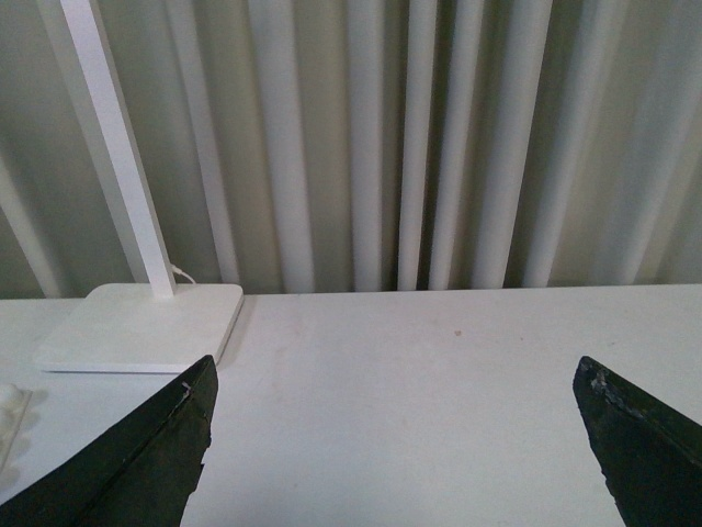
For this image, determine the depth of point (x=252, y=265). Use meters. 0.676 meters.
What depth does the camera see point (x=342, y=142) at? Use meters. 0.572 meters.
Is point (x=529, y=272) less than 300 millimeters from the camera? No.
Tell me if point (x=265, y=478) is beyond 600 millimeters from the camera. No.
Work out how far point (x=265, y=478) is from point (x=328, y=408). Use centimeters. 9.3 centimeters.
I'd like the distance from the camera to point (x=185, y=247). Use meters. 0.657 meters.
